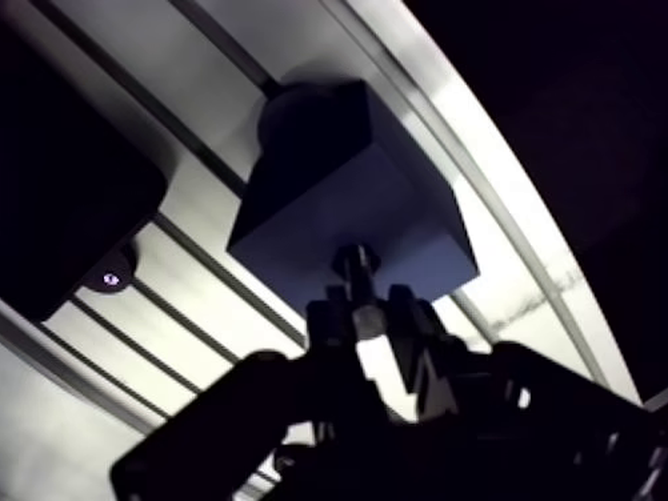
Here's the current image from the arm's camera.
Prompt: Now find how far the small bolt @ <351, 264> is from the point at <627, 81>. No need to be exact.
Response: It comes to 122 cm.

Prompt: The point at <178, 172> is how far from the point at <175, 352>? No need to be exact.
Response: Somewhere around 14 cm.

Prompt: what depth is the small bolt @ <351, 264> at
No need to be exact.
Response: 20 cm or so.

